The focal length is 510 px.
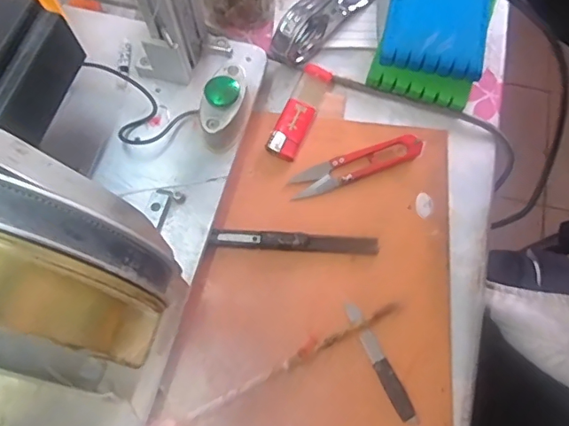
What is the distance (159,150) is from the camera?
1.220 ft

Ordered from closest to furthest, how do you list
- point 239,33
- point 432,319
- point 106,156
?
point 432,319, point 106,156, point 239,33

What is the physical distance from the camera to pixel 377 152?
1.258 feet

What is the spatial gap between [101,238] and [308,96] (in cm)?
26.0

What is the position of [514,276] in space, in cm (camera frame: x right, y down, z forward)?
(20.2, 5.6, 44.3)

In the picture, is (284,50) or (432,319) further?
(284,50)

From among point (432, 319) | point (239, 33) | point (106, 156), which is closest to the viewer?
point (432, 319)

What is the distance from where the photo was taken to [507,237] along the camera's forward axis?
111.6cm

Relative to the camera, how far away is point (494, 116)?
0.403 metres

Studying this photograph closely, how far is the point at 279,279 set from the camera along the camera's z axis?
1.156 feet

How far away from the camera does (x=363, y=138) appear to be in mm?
390

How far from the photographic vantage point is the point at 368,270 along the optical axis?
0.351 meters

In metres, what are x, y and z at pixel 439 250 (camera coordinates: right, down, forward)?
(0.109, 0.026, 0.356)

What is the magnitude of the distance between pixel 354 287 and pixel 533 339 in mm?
126

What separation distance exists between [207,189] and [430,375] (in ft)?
0.627

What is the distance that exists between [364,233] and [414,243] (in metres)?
0.035

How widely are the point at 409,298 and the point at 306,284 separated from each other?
70 mm

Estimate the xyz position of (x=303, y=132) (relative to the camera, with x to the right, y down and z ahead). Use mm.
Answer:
(15, -61, 387)

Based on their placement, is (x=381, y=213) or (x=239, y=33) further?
(x=239, y=33)

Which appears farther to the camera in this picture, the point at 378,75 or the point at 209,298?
the point at 378,75

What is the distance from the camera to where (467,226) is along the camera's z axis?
0.365 m

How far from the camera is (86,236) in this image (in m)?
0.173

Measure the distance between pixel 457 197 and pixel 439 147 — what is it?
0.043 metres
